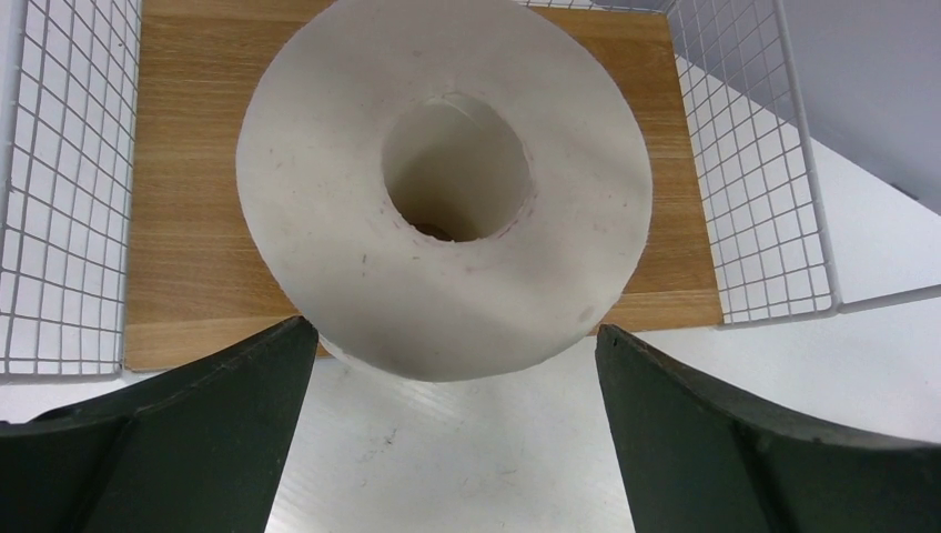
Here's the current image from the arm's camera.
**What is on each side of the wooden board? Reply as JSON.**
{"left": "white wire mesh", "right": "white wire mesh"}

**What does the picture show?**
A large white roll with a hollow centre sits between two dark gripper fingers, above a wooden board flanked by white wire mesh.

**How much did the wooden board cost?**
Can't tell from the photo.

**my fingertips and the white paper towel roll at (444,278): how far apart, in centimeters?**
3.9

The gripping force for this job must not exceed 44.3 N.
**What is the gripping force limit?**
The gripping force limit is 44.3 N.

